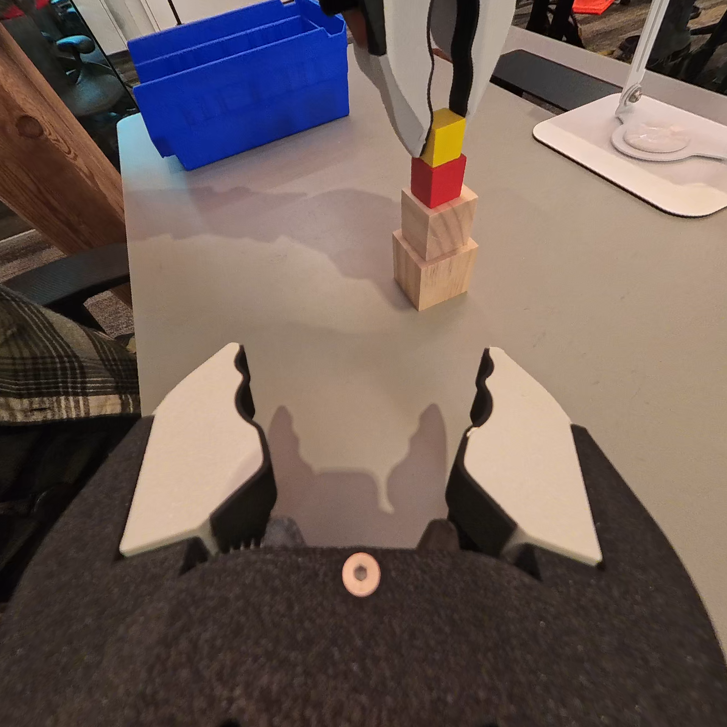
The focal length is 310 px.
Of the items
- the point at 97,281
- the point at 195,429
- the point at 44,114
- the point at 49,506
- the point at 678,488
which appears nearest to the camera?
the point at 195,429

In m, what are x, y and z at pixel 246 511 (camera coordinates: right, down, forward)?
(-0.026, 0.033, 0.067)

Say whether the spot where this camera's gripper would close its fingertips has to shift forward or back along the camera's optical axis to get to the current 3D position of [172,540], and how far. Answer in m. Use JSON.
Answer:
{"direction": "back", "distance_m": 0.087}

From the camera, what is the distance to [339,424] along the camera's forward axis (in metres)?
0.23

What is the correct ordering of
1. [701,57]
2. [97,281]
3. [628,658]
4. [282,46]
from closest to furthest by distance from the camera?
[628,658]
[282,46]
[97,281]
[701,57]

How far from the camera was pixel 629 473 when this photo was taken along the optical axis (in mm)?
193

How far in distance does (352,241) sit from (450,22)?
184 mm

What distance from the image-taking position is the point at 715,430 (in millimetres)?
199

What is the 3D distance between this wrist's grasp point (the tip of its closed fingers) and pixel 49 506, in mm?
315

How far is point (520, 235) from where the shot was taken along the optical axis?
308 millimetres

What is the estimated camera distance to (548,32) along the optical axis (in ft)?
6.17

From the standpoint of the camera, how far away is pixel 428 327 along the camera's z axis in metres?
0.27

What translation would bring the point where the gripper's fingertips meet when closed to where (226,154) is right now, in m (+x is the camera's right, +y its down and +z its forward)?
(-0.202, -0.300, 0.307)

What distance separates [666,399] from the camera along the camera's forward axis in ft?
0.70

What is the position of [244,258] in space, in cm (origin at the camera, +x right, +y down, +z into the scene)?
(-13.3, -11.7, 33.9)

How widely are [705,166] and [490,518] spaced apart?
0.48 metres

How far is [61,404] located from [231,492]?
329mm

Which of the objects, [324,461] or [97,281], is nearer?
[324,461]

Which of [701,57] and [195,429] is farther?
[701,57]

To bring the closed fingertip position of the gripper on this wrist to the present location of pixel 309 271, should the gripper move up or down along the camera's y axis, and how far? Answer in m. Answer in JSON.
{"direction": "up", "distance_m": 0.087}

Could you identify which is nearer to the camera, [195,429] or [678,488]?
[195,429]

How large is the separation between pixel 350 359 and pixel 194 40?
2.012 feet

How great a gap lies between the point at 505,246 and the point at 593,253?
7.7cm

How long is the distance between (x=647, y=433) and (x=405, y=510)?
0.17 meters

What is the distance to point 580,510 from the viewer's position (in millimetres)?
63

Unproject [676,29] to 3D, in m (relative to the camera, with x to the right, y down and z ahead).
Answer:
(1.797, -1.919, 1.752)

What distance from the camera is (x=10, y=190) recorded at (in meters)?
0.60
